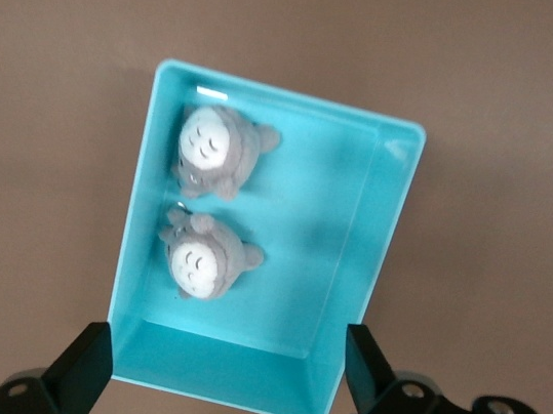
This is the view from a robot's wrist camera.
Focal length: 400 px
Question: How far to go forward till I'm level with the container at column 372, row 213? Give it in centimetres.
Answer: 25.2

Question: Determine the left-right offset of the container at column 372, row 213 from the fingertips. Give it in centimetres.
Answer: 13.4 to the right

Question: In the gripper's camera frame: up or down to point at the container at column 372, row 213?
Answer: up

